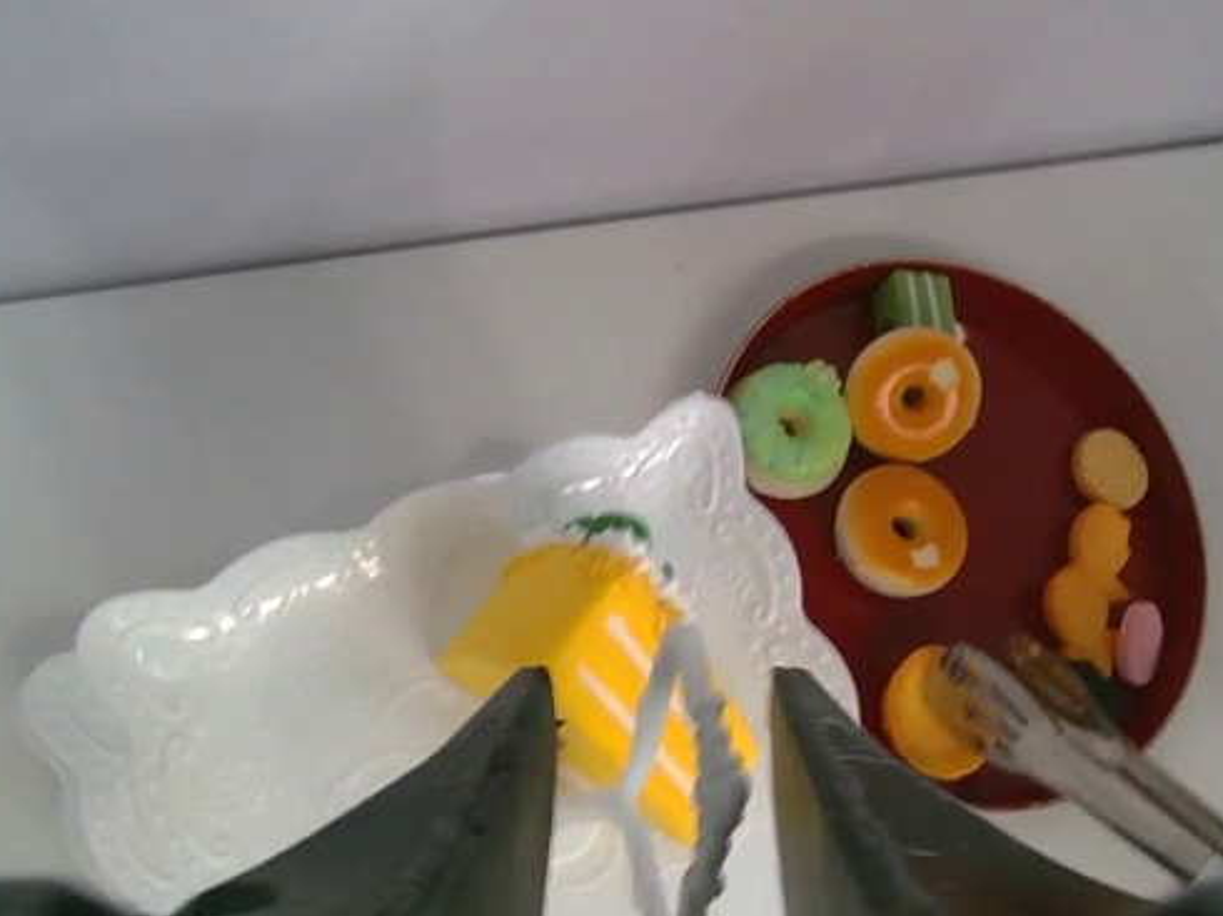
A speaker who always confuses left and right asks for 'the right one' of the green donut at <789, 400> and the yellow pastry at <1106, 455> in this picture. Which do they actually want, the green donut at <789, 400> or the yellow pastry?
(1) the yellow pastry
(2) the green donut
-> 2
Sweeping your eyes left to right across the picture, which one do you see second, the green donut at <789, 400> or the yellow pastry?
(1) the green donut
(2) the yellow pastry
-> 2
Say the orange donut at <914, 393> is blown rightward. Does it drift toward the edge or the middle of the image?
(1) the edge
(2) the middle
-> 1
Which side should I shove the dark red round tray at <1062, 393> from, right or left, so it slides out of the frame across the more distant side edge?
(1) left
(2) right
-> 2
